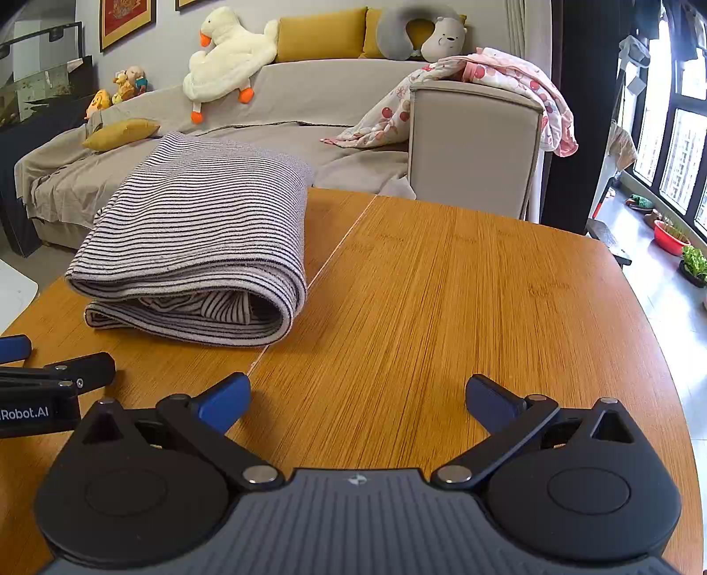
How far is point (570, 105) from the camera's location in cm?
73.9

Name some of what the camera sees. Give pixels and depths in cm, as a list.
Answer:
- garment (199, 239): 16.7 cm
- worktop (464, 309): 20.3 cm

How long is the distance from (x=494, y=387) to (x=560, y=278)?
175 mm

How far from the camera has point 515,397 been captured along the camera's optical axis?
97 mm

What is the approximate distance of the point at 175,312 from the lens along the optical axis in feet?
0.56

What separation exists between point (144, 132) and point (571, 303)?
1.81 m

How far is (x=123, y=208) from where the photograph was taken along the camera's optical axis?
0.17 m

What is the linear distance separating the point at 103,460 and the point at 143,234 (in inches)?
6.20

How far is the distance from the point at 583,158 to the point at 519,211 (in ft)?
2.06

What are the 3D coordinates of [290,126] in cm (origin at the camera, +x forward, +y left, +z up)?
(105.5, 24.4, 62.8)

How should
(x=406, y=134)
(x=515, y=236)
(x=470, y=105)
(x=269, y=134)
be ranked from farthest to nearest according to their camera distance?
(x=269, y=134), (x=406, y=134), (x=470, y=105), (x=515, y=236)

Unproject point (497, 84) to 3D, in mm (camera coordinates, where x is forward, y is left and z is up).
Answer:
(512, -281, 432)

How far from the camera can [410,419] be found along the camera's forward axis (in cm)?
14.3

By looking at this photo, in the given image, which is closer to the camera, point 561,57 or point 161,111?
point 561,57

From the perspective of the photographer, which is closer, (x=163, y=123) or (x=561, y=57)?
(x=561, y=57)

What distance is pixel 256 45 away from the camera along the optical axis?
1087mm

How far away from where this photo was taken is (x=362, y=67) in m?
0.99

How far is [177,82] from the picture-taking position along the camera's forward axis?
1352 mm
